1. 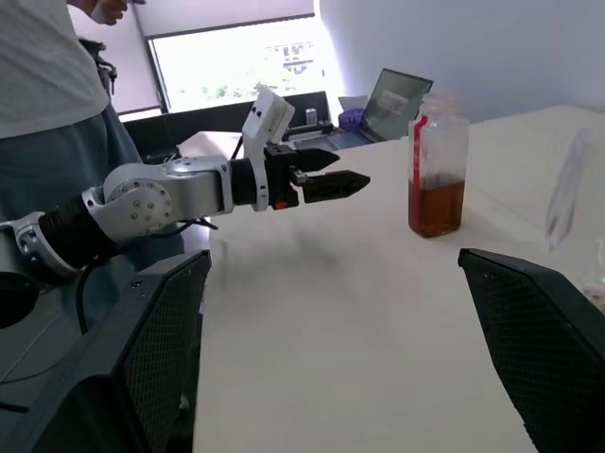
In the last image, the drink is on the right.
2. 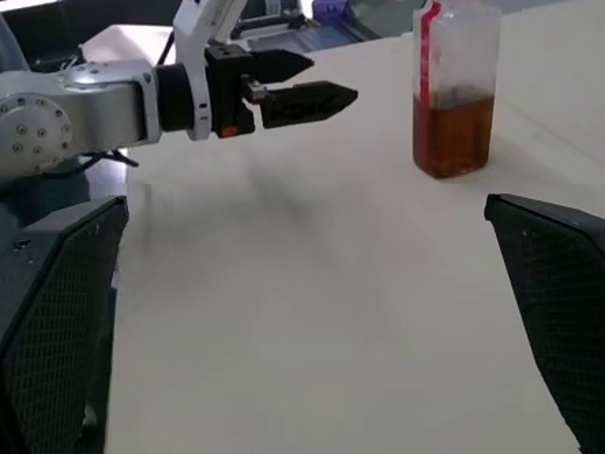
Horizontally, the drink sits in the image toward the right.
